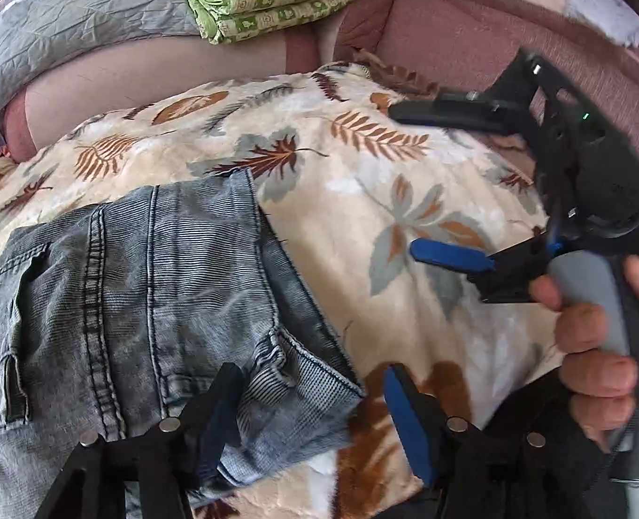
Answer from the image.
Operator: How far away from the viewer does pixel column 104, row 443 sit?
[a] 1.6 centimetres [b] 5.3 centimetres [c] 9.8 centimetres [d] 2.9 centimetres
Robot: b
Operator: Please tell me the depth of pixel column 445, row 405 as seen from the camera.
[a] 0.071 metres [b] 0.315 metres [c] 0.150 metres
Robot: c
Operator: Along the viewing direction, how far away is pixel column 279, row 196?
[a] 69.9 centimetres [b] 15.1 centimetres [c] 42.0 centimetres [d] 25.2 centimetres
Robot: d
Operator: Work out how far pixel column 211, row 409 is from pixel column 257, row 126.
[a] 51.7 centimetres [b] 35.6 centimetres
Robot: b
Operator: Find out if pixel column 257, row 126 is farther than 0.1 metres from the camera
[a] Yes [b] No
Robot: a
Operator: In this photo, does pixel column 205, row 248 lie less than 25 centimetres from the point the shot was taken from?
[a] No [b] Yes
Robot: b
